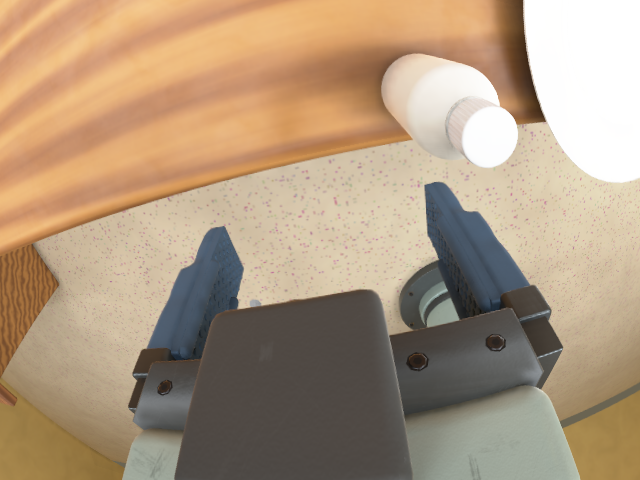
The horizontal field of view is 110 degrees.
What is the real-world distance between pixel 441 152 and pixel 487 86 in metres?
0.040

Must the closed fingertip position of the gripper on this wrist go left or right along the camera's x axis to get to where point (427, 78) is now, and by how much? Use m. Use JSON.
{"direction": "right", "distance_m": 0.045}

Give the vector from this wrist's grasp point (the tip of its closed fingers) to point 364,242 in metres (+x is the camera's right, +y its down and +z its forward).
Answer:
(0.174, 0.015, 1.162)

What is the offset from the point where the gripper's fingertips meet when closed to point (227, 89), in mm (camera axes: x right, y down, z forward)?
(-66, -96, 44)

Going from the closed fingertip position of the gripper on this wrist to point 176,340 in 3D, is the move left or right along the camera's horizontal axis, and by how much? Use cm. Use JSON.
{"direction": "left", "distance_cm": 5.1}

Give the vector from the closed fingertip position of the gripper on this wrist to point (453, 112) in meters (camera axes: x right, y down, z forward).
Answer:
(0.051, -0.047, -0.036)

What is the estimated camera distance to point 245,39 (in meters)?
0.183

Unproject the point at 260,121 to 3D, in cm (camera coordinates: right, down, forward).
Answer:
(-4.1, -8.1, 21.6)

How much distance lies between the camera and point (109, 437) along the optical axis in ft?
9.569

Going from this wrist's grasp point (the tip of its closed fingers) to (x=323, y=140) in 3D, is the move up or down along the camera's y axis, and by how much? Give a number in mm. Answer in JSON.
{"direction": "up", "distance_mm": 64}

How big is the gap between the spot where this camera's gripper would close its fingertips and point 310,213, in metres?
1.088

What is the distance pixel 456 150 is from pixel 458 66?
40 mm

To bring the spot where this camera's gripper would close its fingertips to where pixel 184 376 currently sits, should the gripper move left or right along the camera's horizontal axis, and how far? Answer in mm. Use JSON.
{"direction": "left", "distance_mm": 38}

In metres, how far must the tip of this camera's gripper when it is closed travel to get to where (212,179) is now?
0.129

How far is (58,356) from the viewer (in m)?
1.913

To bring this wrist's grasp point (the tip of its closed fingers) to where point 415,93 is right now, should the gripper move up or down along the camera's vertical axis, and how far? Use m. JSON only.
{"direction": "up", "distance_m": 0.062}

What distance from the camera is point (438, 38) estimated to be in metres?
0.182

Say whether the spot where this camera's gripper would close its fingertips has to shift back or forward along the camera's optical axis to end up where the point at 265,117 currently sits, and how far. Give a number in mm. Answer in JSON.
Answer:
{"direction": "forward", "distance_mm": 57}

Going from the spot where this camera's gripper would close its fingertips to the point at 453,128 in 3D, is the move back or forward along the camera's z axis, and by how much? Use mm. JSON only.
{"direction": "back", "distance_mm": 37}

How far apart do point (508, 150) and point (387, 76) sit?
0.102 m
